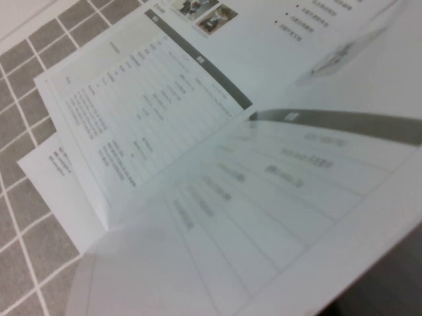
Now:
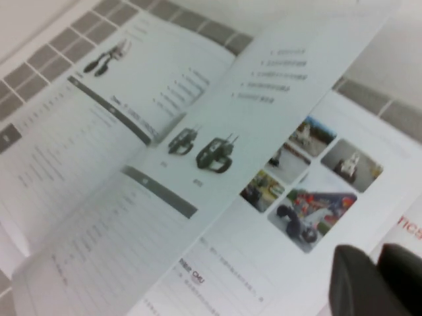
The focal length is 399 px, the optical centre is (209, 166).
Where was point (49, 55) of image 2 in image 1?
out of view
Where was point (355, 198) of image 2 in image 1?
out of view
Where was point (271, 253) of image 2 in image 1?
out of view
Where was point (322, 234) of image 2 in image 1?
out of view
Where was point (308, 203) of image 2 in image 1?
out of view
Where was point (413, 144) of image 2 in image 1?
out of view
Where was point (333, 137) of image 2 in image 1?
out of view
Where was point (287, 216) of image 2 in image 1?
out of view
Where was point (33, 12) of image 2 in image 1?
out of view
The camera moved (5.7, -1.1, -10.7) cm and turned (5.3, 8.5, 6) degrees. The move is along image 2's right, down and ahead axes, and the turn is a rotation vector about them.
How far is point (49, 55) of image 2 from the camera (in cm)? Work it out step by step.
In image 1: out of view, so can't triangulate
Depth ≈ 53.0 cm
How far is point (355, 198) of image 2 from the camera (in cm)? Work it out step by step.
In image 1: out of view, so can't triangulate
Depth ≈ 30.0 cm
